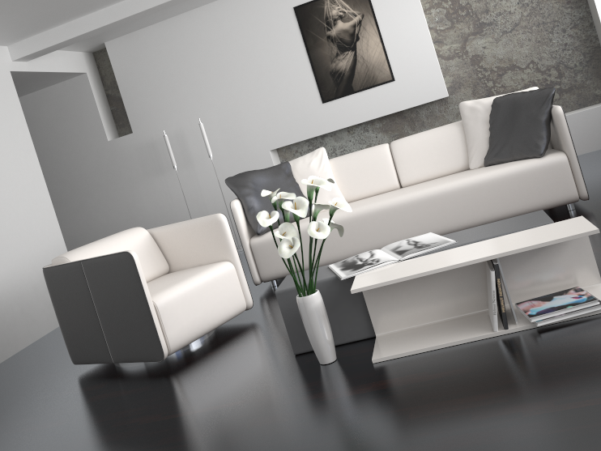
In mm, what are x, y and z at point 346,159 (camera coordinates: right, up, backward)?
(342, 501, -5353)

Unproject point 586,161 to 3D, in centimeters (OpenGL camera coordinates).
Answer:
(245, 56, -624)

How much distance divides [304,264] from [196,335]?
1146mm

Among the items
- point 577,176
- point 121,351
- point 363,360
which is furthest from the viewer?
point 577,176

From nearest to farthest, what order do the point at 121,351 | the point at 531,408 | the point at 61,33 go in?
the point at 531,408
the point at 121,351
the point at 61,33

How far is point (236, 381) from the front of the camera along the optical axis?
3.27 metres

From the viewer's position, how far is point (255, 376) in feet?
10.7

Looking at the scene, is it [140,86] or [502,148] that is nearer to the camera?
[502,148]

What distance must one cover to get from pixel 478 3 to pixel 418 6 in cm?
62

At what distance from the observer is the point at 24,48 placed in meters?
6.20

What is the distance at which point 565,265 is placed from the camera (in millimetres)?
3063

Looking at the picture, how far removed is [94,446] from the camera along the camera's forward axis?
300 cm

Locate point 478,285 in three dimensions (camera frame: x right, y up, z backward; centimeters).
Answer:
(76, -25, -314)

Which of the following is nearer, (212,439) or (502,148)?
(212,439)

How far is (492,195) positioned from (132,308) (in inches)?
91.8

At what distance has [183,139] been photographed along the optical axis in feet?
24.5

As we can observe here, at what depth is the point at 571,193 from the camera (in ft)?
14.8

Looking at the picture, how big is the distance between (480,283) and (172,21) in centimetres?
517

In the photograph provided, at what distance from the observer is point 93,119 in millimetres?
7627

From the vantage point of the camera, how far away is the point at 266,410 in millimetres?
2825

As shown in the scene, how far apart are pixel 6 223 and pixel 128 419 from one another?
3084mm

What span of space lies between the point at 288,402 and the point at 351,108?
4607mm

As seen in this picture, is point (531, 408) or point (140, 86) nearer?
point (531, 408)
